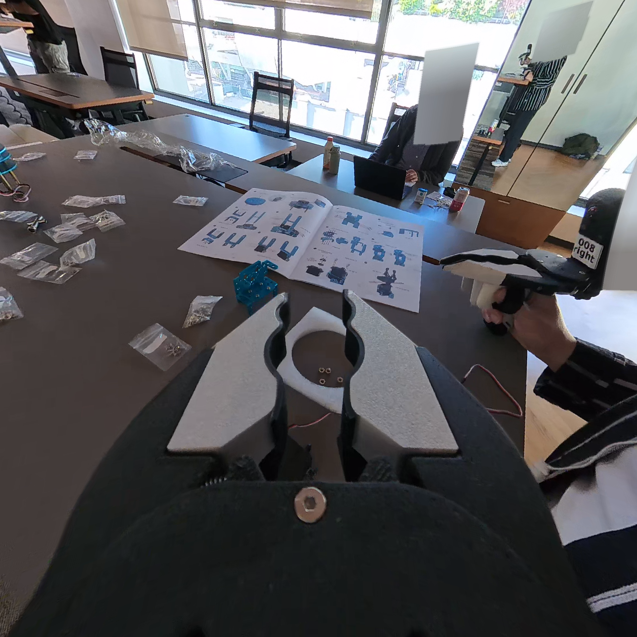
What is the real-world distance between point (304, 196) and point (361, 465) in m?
0.55

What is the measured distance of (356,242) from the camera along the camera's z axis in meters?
0.52

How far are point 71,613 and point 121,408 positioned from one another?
29.2 cm

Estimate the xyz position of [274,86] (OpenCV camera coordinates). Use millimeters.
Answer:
(-393, -2076, 2387)

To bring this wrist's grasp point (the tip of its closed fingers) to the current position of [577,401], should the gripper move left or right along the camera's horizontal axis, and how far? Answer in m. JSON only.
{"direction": "right", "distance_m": 0.332}

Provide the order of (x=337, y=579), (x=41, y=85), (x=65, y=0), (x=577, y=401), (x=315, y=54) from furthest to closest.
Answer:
1. (x=65, y=0)
2. (x=315, y=54)
3. (x=41, y=85)
4. (x=577, y=401)
5. (x=337, y=579)

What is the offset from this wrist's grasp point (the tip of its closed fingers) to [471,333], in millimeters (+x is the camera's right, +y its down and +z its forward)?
(222, 36, 233)

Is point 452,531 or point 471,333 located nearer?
point 452,531

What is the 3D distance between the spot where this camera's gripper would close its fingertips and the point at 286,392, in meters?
0.18

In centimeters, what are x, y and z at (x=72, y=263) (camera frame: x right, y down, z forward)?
(-37.9, -8.4, 41.2)

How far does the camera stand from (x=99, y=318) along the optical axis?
347 mm

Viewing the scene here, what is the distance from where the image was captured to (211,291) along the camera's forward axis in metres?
0.40

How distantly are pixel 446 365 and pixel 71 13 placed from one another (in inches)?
262.73

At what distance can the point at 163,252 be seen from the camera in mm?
454

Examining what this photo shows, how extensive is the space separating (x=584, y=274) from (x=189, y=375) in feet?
1.35

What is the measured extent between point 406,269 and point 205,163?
0.61 m

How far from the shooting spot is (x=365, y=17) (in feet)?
8.56

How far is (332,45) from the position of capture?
9.442ft

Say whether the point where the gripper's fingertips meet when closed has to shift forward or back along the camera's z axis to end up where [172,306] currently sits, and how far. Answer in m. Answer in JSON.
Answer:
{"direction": "forward", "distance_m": 0.220}

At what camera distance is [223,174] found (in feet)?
2.26

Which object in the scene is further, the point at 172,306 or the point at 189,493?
the point at 172,306

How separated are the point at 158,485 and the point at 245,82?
15.919ft

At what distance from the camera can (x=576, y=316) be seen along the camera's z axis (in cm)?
201.4

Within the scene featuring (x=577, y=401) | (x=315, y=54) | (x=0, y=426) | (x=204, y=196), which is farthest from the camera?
(x=315, y=54)

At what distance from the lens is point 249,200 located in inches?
23.65

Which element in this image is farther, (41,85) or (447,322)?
(41,85)

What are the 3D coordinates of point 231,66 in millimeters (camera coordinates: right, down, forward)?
(-1149, -3320, 3526)
